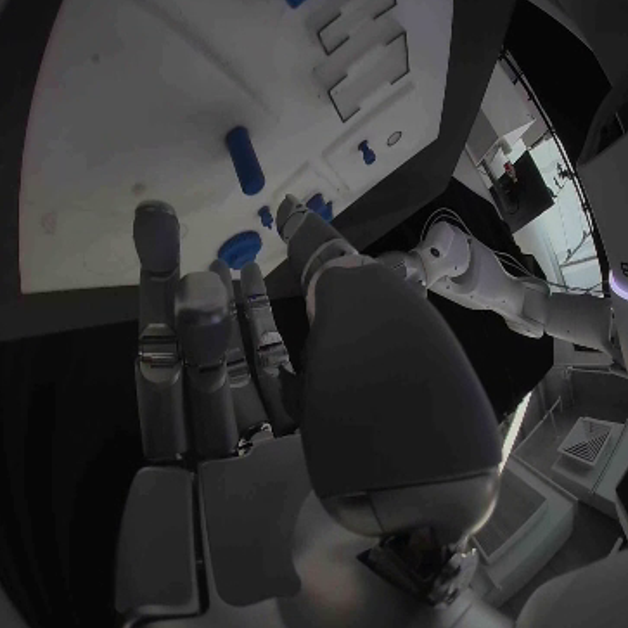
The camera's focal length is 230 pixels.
- point x=365, y=87 → point x=457, y=113 length (centimeters): 24.0
- depth at point x=334, y=94 (centimeters): 13.3
- point x=345, y=45 distance from lens (centimeters): 10.7
- farther from camera (point x=400, y=184 vs point x=365, y=87): point x=400, y=184
- point x=469, y=116 distance to camera (centimeters): 28.6
- farther from viewpoint point x=378, y=40 vs point x=457, y=113: point x=457, y=113
